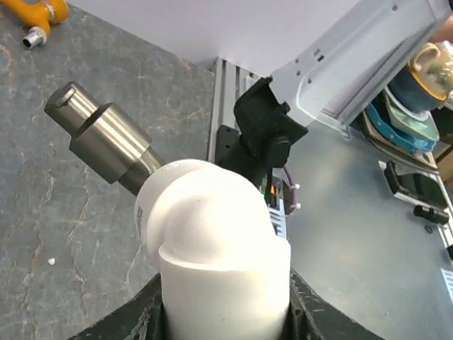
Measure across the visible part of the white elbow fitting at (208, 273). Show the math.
Physical size ≈ 3.2 cm
Edges: (162, 284), (290, 254)
Size in pixels = √((290 - 162)² + (284 - 254)²) = 131 px
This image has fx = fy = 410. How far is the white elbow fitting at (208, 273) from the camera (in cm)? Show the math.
Depth = focal length × physical size / size in pixels = 410 × 3.2 / 131 = 10.0 cm
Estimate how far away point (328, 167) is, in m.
0.747
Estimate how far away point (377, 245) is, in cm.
68.0
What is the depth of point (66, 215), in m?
0.438
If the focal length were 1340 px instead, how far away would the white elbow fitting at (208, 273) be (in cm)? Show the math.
Depth = focal length × physical size / size in pixels = 1340 × 3.2 / 131 = 32.7 cm
